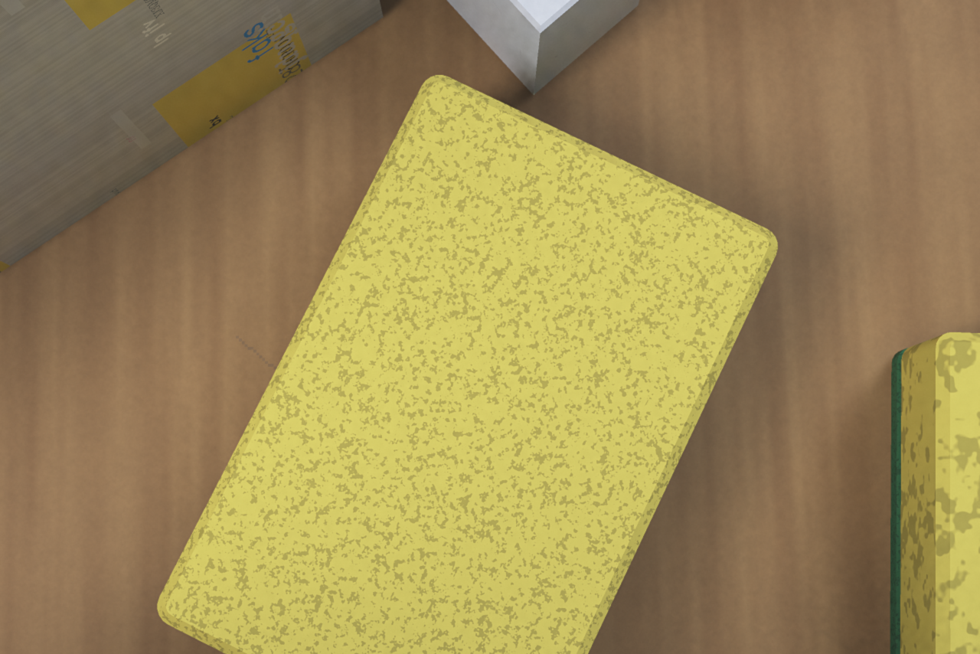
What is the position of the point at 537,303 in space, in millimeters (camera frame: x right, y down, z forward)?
(8, -4, 244)

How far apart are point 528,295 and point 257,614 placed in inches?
2.85

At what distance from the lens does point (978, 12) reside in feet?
0.96

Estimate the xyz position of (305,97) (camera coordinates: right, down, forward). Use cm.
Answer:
(-3.9, -4.8, 29.0)

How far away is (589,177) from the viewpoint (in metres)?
0.25

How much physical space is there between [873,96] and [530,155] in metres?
0.09

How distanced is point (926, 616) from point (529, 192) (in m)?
0.11

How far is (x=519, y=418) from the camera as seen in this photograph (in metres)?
0.24

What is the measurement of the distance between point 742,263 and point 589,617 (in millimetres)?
68

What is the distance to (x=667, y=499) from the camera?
0.915 ft

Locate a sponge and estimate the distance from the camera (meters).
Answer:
[473, 400], 0.242 meters

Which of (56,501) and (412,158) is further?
(56,501)

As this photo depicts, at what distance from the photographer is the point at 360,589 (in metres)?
0.24

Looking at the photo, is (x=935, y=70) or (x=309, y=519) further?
(x=935, y=70)

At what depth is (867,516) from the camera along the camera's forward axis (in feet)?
0.91

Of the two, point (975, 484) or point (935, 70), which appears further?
point (935, 70)

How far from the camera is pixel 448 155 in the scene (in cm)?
24.7

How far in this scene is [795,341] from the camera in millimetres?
283
